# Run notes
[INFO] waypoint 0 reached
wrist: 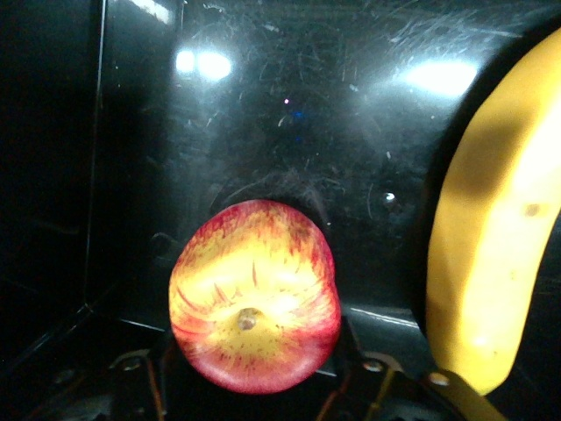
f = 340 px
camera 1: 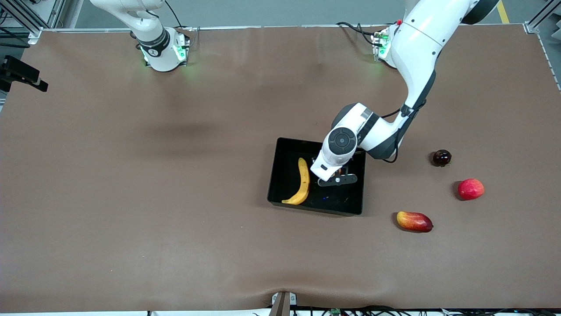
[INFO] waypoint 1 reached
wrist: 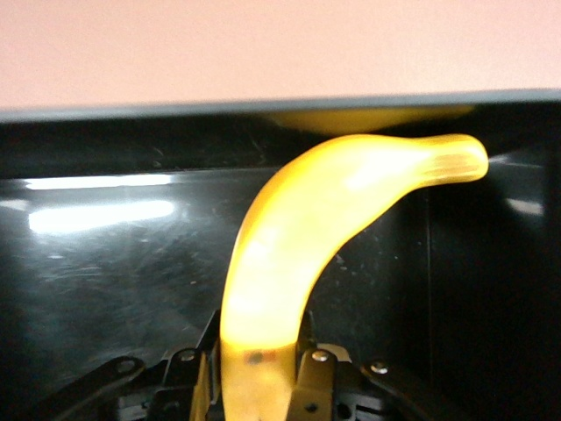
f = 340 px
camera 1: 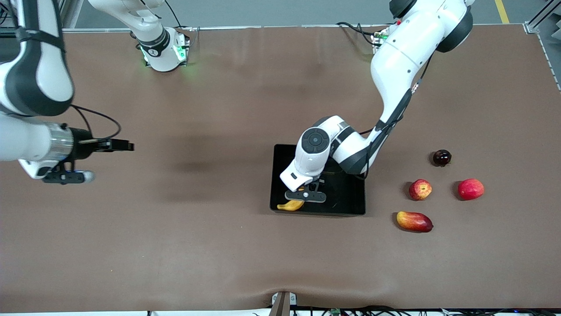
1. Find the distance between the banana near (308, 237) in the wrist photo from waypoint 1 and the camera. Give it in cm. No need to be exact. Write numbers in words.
twelve centimetres
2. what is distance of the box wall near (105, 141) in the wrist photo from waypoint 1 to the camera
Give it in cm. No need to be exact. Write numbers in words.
thirteen centimetres
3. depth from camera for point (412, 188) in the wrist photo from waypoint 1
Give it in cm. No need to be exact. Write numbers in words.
twelve centimetres
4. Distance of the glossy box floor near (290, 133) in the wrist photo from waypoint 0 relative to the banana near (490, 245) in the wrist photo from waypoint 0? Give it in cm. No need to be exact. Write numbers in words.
ten centimetres
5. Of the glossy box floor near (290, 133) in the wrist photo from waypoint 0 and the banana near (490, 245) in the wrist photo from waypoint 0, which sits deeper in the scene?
the glossy box floor
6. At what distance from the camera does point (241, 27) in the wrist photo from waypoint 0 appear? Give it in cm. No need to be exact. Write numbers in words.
fifteen centimetres
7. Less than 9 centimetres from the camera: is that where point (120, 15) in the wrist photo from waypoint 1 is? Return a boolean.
false
